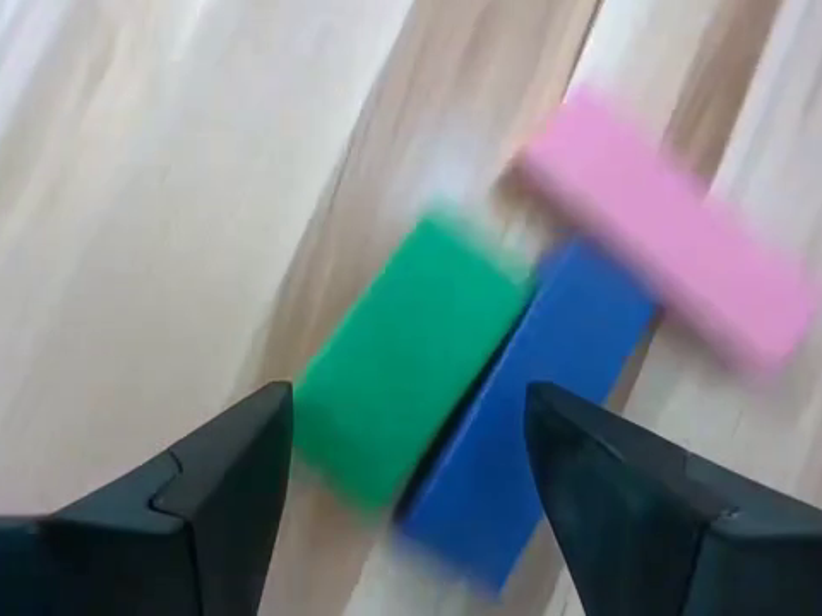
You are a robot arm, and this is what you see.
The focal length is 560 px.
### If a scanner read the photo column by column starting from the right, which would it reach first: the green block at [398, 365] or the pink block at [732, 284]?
the pink block

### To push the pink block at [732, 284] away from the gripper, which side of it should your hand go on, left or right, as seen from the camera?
left

